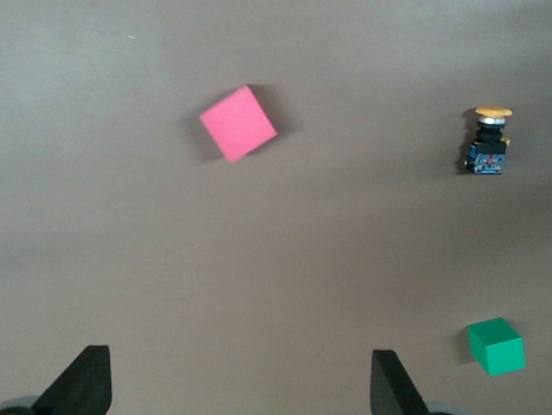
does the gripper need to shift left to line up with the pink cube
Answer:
Yes
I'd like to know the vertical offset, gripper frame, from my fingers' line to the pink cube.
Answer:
124 mm up in the wrist view.
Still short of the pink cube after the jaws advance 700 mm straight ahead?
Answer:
No
